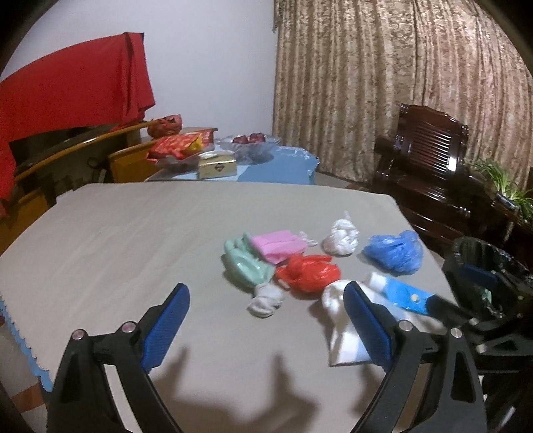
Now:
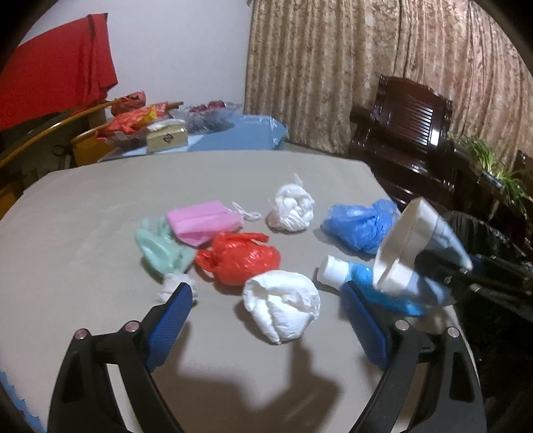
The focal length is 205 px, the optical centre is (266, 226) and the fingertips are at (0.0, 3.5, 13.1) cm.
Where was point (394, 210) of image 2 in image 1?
[415, 238]
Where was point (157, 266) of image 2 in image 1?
[250, 278]
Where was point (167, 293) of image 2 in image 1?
[264, 297]
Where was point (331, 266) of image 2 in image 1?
[374, 279]
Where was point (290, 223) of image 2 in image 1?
[341, 249]
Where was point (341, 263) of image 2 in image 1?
[380, 277]
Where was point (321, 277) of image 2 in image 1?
[368, 287]
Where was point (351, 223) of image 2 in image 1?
[385, 249]
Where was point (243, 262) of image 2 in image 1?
[320, 275]
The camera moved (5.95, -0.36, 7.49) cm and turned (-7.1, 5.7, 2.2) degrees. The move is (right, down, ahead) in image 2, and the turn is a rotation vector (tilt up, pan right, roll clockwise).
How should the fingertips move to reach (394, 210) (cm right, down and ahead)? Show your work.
Match in image 1: (415, 238)
Lens distortion: too large to triangulate
Depth ~ 24.9 cm
Right of the camera ~ 18.1 cm
Down from the camera ~ -2.4 cm
From the fingertips = (right, down, depth) - fingertips = (18.1, -2.4, 24.9) - (0.0, 3.5, 13.1) = (18.1, -5.9, 11.8) cm
Between the fingers? no
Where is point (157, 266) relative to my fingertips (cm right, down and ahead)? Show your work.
Match in image 1: (250, 278)
Lens distortion: too large to triangulate
Depth ~ 16.8 cm
Right of the camera ~ -10.2 cm
Down from the camera ~ 3.7 cm
From the fingertips = (right, down, depth) - fingertips = (-10.2, 3.7, 16.8) - (0.0, 3.5, 13.1) = (-10.2, 0.2, 3.7) cm
Between the fingers? no
